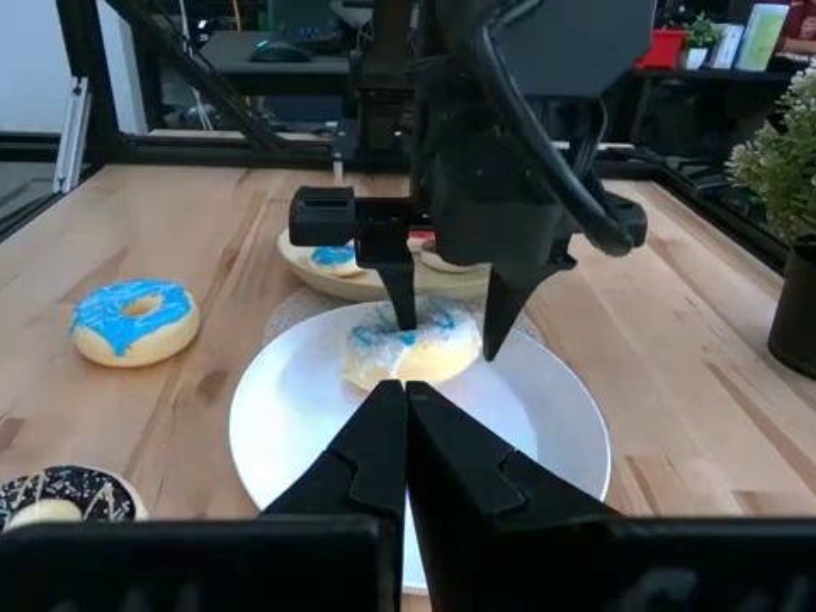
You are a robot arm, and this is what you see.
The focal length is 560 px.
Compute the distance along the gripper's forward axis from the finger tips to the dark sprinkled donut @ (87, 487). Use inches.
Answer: ~4.0 inches.
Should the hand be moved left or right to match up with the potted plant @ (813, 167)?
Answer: Right.
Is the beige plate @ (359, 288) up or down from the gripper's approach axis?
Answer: Down.
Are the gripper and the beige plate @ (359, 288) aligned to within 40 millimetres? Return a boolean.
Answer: False
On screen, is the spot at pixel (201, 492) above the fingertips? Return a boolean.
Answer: False.
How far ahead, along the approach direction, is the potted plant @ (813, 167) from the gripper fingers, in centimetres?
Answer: ~23.0 centimetres.
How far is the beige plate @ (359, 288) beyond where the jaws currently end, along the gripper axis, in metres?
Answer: ~0.274 metres.
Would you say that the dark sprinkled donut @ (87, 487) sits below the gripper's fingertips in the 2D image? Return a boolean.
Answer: True.
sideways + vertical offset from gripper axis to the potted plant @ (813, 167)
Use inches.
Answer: 9.9 inches to the right / 0.8 inches up.
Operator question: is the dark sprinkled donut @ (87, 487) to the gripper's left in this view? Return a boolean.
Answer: True
